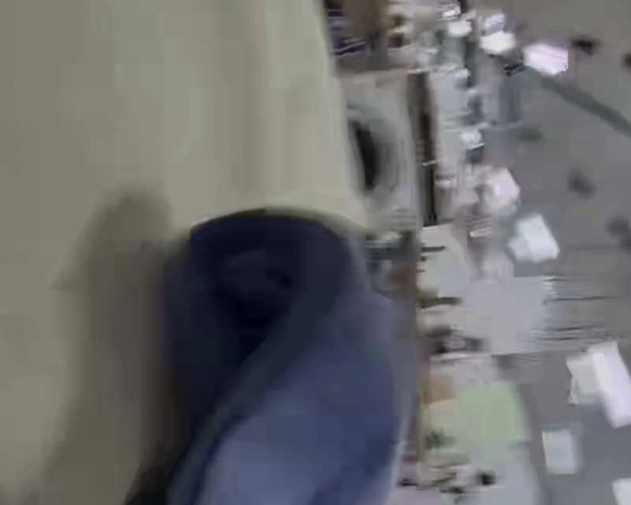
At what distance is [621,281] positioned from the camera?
643.4cm

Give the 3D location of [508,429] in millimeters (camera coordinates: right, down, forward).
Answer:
(2424, 2053, 4868)

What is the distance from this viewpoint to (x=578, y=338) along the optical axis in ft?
22.211

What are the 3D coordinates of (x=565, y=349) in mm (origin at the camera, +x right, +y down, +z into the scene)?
(4352, 1480, 6887)

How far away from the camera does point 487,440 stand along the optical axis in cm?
476.4

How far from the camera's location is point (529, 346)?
22.619ft

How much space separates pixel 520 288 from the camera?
22.549 feet

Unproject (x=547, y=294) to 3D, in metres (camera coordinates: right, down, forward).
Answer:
(3.765, 0.542, 6.678)

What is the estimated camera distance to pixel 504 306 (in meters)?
6.731

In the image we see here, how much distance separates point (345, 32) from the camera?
4.976ft

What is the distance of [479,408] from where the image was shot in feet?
17.129

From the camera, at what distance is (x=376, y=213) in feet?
5.331
